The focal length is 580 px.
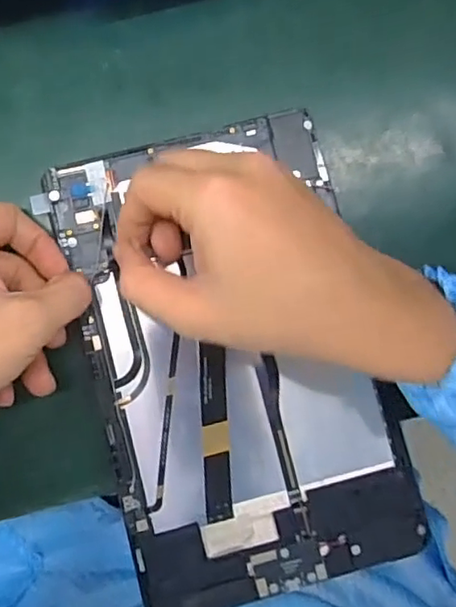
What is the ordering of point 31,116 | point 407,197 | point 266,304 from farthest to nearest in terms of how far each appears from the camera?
point 407,197 > point 31,116 > point 266,304

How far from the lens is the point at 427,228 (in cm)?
34.4

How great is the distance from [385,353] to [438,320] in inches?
1.05

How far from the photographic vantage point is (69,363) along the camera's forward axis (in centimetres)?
31.1

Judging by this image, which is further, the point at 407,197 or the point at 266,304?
the point at 407,197

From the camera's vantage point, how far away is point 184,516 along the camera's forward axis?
1.041 ft

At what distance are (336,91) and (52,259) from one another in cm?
18.7

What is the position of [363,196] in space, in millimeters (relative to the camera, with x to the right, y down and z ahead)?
(77, -63, 335)

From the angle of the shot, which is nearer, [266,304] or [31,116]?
[266,304]

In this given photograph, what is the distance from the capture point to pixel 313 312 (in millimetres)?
244

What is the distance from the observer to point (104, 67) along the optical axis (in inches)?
12.07

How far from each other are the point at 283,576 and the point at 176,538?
0.057 m

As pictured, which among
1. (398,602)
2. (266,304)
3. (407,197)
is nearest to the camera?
(266,304)

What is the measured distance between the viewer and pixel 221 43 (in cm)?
31.7

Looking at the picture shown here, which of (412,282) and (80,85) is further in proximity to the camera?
(80,85)

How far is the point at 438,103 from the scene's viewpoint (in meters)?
0.336

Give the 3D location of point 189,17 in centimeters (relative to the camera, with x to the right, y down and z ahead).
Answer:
(-2.1, -16.5, 31.3)

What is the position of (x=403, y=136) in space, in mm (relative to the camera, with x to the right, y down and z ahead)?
(101, -98, 336)

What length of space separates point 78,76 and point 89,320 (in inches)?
5.40

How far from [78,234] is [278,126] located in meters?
0.124

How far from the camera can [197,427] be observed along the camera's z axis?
316 millimetres

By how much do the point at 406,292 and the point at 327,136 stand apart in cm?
11.6

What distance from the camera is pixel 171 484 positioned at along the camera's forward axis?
12.43 inches
